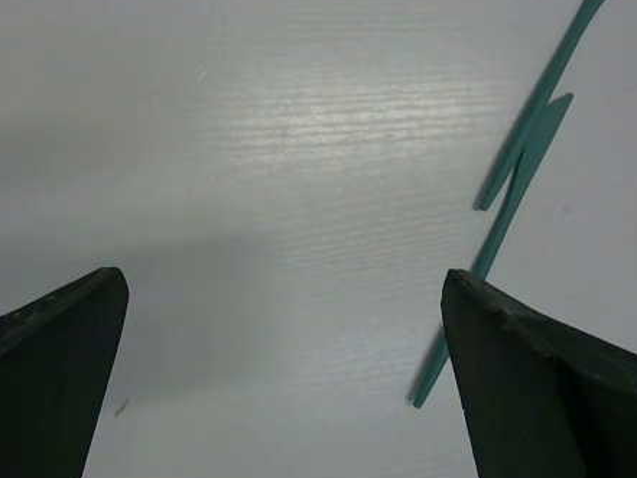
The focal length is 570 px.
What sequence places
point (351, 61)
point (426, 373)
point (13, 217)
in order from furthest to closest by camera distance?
point (426, 373)
point (351, 61)
point (13, 217)

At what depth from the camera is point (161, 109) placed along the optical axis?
0.829 ft

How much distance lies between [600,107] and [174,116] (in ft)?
0.76

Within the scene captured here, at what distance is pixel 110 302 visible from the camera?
13.9 centimetres

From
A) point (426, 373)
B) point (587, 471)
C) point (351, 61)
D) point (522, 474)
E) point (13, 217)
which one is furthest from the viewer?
point (426, 373)

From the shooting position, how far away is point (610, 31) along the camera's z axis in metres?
0.31

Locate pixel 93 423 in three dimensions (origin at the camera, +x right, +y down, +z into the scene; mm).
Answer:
(-52, 42, 129)

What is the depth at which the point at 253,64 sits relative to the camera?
0.26 metres

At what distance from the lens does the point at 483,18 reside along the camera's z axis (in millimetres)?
287

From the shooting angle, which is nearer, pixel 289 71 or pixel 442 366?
pixel 289 71

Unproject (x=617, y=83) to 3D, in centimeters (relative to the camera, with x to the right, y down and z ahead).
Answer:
(16.6, -8.7, 31.3)

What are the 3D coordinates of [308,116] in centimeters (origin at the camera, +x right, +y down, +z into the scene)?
(-0.5, -5.9, 27.1)

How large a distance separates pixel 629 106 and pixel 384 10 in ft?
0.50

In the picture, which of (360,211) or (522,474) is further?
(360,211)

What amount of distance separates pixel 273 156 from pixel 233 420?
13.3cm

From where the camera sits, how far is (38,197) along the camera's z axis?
0.24 metres

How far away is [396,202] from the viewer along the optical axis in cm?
28.9

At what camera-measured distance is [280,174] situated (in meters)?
0.27

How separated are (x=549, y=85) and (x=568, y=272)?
0.342 ft

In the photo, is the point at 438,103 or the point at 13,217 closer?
the point at 13,217

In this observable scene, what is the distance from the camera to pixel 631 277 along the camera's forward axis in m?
0.34

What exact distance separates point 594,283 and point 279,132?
202mm
